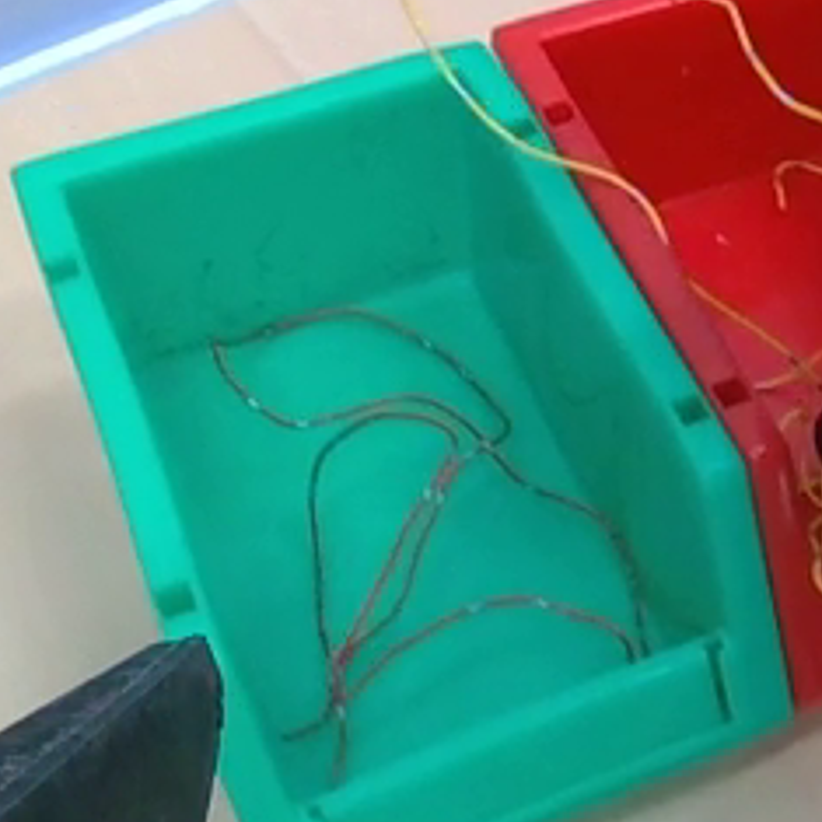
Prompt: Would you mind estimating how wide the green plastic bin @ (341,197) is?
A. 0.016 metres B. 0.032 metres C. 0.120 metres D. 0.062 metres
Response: C

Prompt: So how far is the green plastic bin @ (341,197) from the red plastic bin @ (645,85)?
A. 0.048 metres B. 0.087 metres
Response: B

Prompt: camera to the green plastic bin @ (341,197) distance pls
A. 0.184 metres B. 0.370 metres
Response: B

